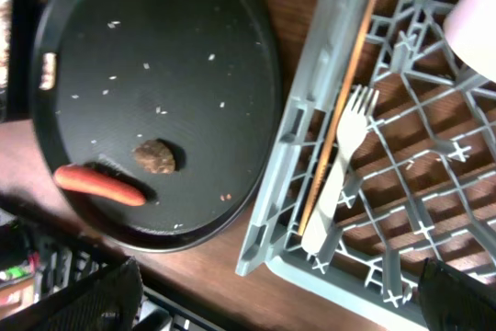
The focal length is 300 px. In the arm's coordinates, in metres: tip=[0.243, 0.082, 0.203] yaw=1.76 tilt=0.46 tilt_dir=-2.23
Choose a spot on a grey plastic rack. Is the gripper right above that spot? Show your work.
Grey plastic rack: pixel (388, 289)
Where the gripper would land: (345, 187)
Gap right in the picture ≈ 0.037 m
Gap up in the picture ≈ -0.060 m
Picture right, in the arm's axes = (cos(yaw), sin(yaw)) = (cos(1.76), sin(1.76)) = (-0.188, 0.982)
Picture up, in the arm's axes = (-sin(yaw), cos(yaw)) = (-0.982, -0.188)
Move = gap right × picture right + gap up × picture up = 0.037 × (-0.188, 0.982) + (-0.060) × (-0.982, -0.188) = (0.052, 0.048) m
Target = tip + move = (0.243, 0.082) + (0.052, 0.048) = (0.295, 0.130) m
Distance to move = √(0.052² + 0.048²) = 0.071 m
Lined up (within 0.02 m)? 0.071 ≥ 0.02, so no
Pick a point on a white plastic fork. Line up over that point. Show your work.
White plastic fork: pixel (351, 131)
Where the gripper would land: (345, 187)
Gap right in the picture ≈ 0.004 m
Gap up in the picture ≈ 0.050 m
Picture right, in the arm's axes = (cos(yaw), sin(yaw)) = (cos(1.76), sin(1.76)) = (-0.188, 0.982)
Picture up, in the arm's axes = (-sin(yaw), cos(yaw)) = (-0.982, -0.188)
Move = gap right × picture right + gap up × picture up = 0.004 × (-0.188, 0.982) + 0.050 × (-0.982, -0.188) = (-0.050, -0.005) m
Target = tip + move = (0.243, 0.082) + (-0.050, -0.005) = (0.193, 0.077) m
Distance to move = √((-0.050)² + (-0.005)²) = 0.050 m
Already lined up (within 0.02 m)? 0.050 ≥ 0.02, so no
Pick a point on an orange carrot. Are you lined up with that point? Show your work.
Orange carrot: pixel (77, 178)
Where the gripper would land: (345, 187)
Gap right in the picture ≈ -0.331 m
Gap up in the picture ≈ -0.009 m (measured parallel to the ground, though from here the point appears above the landing spot)
Picture right, in the arm's axes = (cos(yaw), sin(yaw)) = (cos(1.76), sin(1.76)) = (-0.188, 0.982)
Picture up, in the arm's axes = (-sin(yaw), cos(yaw)) = (-0.982, -0.188)
Move = gap right × picture right + gap up × picture up = -0.331 × (-0.188, 0.982) + (-0.009) × (-0.982, -0.188) = (0.071, -0.323) m
Target = tip + move = (0.243, 0.082) + (0.071, -0.323) = (0.314, -0.241) m
Distance to move = √(0.071² + (-0.323)²) = 0.331 m
Lined up (within 0.02 m)? 0.331 ≥ 0.02, so no
